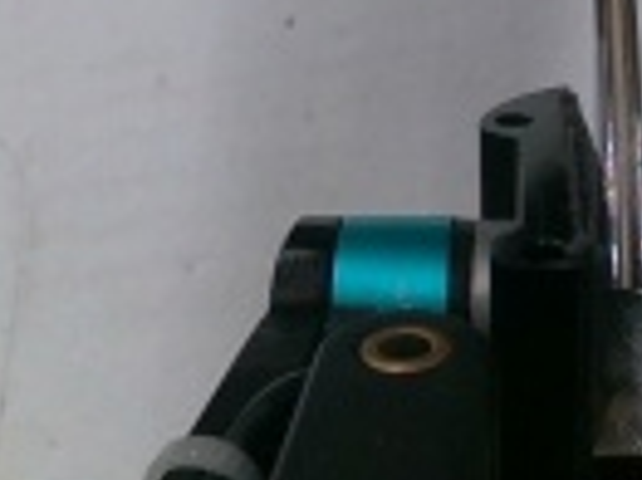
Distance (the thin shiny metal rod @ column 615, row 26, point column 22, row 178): 0.206 m
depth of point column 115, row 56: 0.282 m
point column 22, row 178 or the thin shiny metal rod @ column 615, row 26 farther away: Point column 22, row 178
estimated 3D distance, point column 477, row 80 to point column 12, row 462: 0.134 m
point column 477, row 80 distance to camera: 0.248 m
